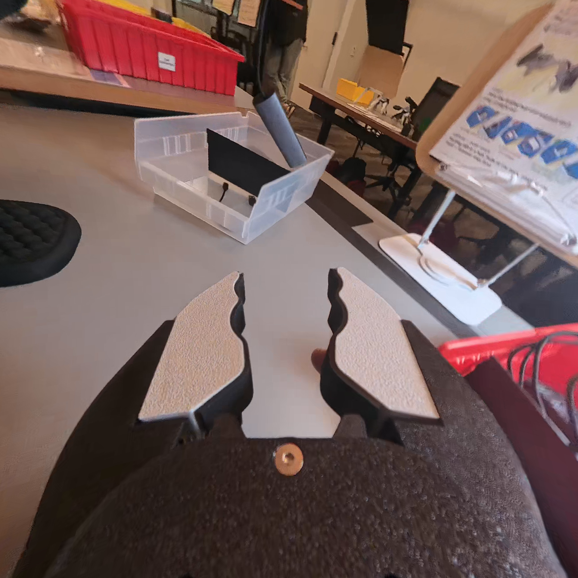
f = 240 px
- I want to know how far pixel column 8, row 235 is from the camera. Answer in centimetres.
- Estimated at 25.0 centimetres.
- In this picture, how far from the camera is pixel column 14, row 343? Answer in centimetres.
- I'd estimate 20.5 centimetres.
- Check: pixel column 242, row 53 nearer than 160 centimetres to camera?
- No.
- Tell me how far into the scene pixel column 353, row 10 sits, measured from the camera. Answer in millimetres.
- 3728 millimetres, roughly.
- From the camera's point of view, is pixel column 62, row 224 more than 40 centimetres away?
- No.
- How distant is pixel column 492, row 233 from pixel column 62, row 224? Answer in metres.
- 3.815 metres
